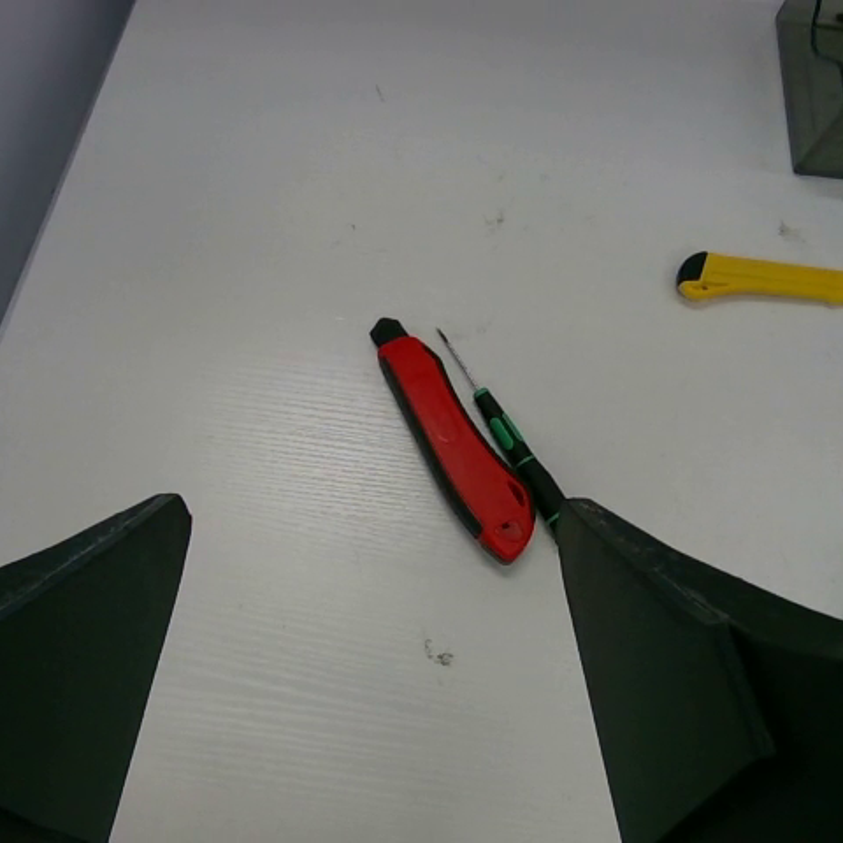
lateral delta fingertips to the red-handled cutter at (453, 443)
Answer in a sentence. Measured left/right from the fingertips, the red-handled cutter at (453, 443) sits 3.5 centimetres right.
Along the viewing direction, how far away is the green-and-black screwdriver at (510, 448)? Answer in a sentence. In camera coordinates, the green-and-black screwdriver at (510, 448) has a depth of 37.0 centimetres.
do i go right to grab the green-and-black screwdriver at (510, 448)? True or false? True
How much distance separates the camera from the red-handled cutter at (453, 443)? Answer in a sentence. The camera is separated from the red-handled cutter at (453, 443) by 36.2 centimetres.
